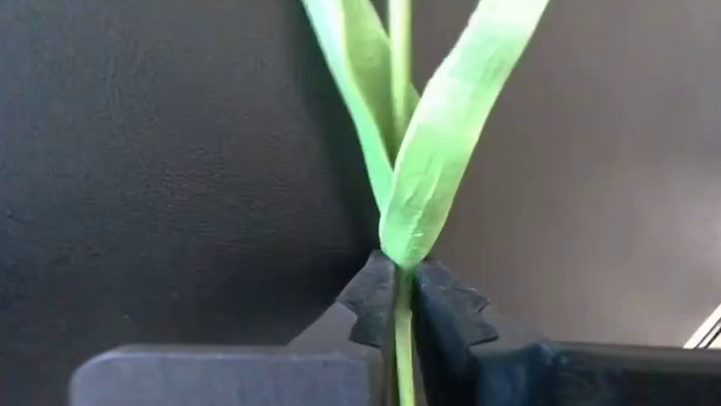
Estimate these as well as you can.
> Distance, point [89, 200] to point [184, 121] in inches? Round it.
1 inch
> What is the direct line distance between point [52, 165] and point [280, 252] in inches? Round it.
I'd say 2 inches.
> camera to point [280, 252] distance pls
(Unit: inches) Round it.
Approximately 4 inches.
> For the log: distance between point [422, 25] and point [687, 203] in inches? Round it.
That's roughly 7 inches.
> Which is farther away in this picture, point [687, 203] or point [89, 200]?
Point [687, 203] is deeper.
